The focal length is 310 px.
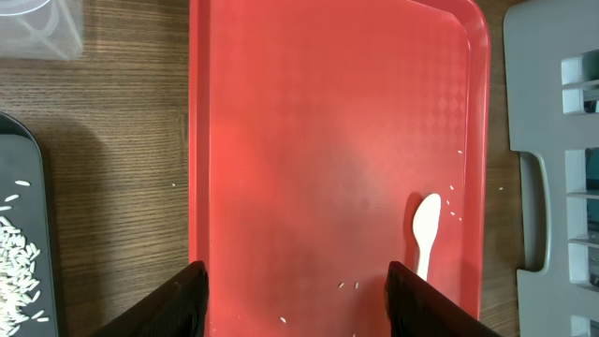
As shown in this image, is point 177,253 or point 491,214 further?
point 491,214

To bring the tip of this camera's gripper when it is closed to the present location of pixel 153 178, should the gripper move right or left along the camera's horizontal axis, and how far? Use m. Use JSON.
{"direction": "left", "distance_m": 0.096}

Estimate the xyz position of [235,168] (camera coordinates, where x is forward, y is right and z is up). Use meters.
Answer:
(0.222, -0.047, 0.000)

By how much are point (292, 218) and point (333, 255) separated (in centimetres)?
5.2

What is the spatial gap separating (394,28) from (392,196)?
155 millimetres

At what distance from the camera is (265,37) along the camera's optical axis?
0.745 feet

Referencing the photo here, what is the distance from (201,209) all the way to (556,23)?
0.39m

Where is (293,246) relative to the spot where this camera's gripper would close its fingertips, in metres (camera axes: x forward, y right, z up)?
(0.148, -0.004, -0.028)

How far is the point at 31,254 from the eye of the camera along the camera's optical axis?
17.2 centimetres

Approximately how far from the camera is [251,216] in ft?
0.75

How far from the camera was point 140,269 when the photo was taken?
0.20m

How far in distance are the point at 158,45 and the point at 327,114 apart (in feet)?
0.43

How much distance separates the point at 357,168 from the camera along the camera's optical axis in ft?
0.88

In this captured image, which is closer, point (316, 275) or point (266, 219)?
point (266, 219)

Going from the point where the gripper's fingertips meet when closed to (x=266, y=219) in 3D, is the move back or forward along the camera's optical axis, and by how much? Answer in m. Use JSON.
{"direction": "forward", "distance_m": 0.138}

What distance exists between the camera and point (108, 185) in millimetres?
190

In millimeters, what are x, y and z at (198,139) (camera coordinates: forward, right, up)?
(204, -68, 20)

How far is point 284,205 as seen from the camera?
23.9 centimetres

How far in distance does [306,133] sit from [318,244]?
3.65 inches

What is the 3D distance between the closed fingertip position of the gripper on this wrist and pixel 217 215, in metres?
0.14

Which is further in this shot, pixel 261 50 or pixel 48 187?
pixel 261 50

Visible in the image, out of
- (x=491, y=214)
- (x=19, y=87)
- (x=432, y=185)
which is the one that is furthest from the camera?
(x=491, y=214)

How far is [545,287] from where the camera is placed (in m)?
0.36

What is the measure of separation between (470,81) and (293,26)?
20.9 centimetres

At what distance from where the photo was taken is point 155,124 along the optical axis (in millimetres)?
200

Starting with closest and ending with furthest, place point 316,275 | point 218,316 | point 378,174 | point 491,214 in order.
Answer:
1. point 218,316
2. point 316,275
3. point 378,174
4. point 491,214

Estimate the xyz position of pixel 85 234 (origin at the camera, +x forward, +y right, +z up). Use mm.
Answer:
(186, -132, -40)
